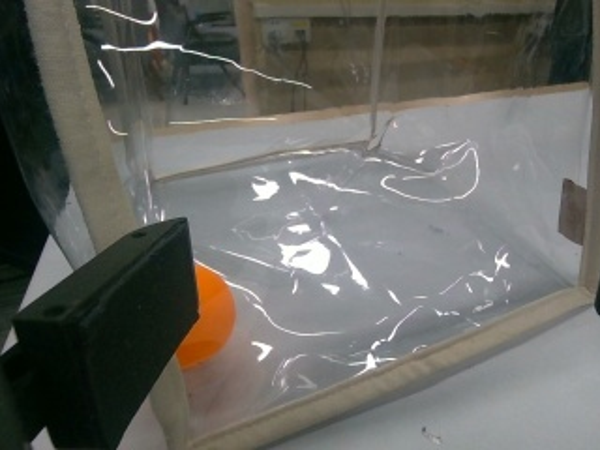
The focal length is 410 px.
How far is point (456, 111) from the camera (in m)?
0.495
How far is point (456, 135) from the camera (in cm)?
42.5
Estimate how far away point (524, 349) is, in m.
0.185
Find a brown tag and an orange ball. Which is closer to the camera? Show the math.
Brown tag: pixel (574, 192), depth ≈ 20.5 cm
Orange ball: pixel (205, 342), depth ≈ 17.3 cm
Compare the depths: 17.3 < 20.5
Answer: orange ball
